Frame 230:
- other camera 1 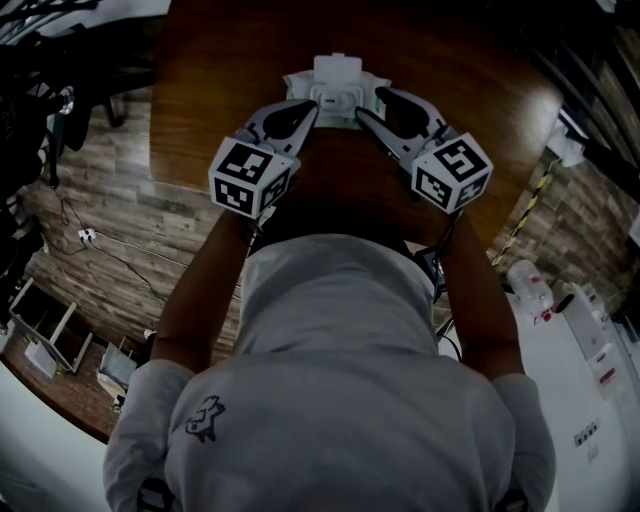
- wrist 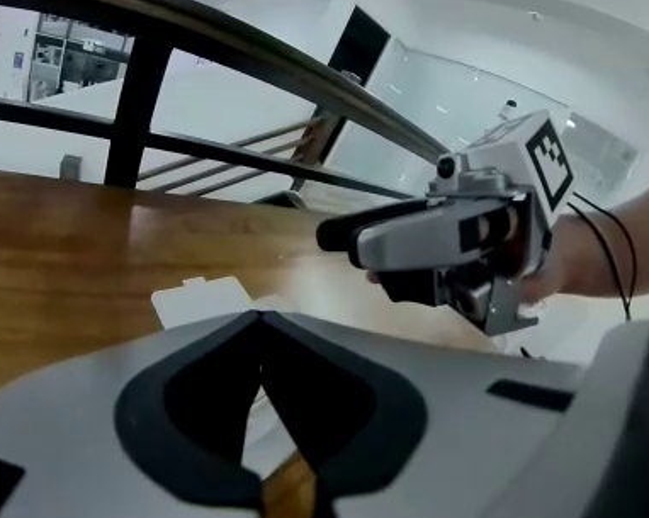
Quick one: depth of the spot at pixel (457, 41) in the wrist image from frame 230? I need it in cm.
277.1 cm

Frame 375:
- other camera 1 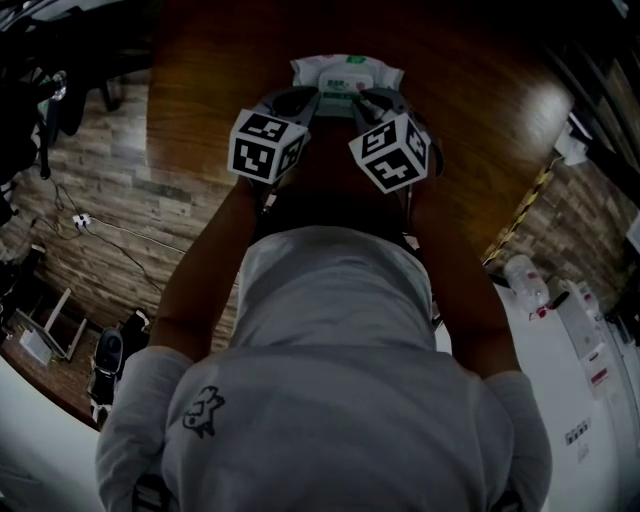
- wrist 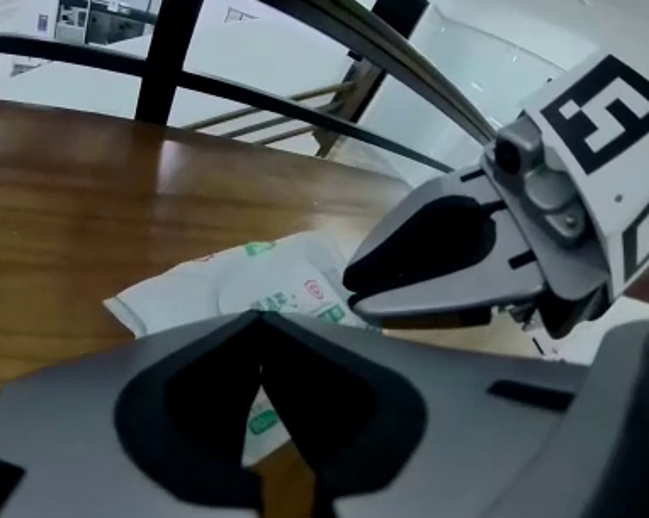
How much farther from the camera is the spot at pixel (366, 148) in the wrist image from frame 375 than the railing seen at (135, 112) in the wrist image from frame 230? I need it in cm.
358.1 cm

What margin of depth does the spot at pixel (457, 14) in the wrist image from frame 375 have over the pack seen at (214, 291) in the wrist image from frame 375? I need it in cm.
254.5 cm

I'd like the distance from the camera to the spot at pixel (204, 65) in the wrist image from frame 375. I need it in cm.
131.8 cm

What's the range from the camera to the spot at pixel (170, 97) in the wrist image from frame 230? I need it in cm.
134.8 cm

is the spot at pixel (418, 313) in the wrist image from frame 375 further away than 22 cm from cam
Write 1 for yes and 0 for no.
0

